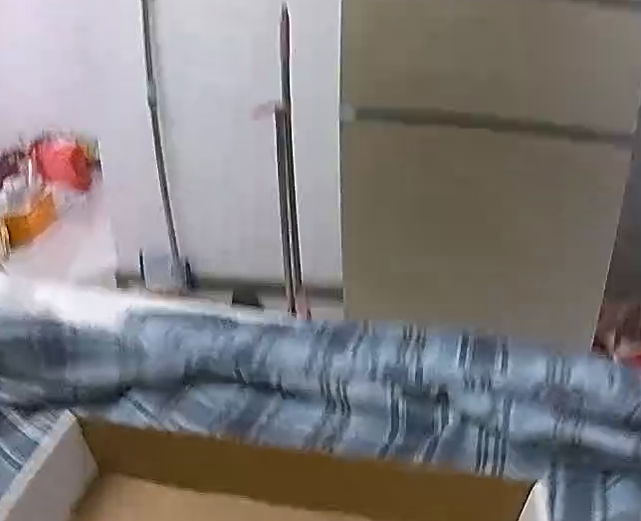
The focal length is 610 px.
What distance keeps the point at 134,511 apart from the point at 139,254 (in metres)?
1.797

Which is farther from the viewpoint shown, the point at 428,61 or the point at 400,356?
the point at 428,61

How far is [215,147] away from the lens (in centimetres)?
175.8

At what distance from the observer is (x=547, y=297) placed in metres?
1.135

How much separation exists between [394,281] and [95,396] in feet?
2.953

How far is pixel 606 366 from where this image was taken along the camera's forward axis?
1.230 ft

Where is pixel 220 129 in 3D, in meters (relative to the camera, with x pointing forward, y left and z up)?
(1.730, 0.296, 0.382)

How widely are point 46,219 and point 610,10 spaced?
253.7cm

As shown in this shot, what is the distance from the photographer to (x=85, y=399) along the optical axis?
372mm

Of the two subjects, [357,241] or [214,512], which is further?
[357,241]

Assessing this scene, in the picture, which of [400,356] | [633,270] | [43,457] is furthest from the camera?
[633,270]

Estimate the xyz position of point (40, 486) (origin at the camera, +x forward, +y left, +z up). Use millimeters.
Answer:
(265, 144, -100)

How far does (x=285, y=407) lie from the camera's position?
1.188ft

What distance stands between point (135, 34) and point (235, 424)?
161.2 cm

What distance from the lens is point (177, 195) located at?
1.863 metres

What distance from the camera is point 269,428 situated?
1.141 feet

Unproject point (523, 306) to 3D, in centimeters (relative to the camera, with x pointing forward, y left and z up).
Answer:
(116.1, -39.8, -8.6)

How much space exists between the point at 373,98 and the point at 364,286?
387mm

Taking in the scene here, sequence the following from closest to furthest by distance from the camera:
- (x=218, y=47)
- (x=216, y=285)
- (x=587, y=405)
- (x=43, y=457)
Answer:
(x=43, y=457) → (x=587, y=405) → (x=218, y=47) → (x=216, y=285)

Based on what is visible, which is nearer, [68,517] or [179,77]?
[68,517]

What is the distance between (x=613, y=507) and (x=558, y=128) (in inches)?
33.53

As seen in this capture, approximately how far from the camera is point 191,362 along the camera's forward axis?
38.3 centimetres

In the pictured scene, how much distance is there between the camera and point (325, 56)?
155.3cm
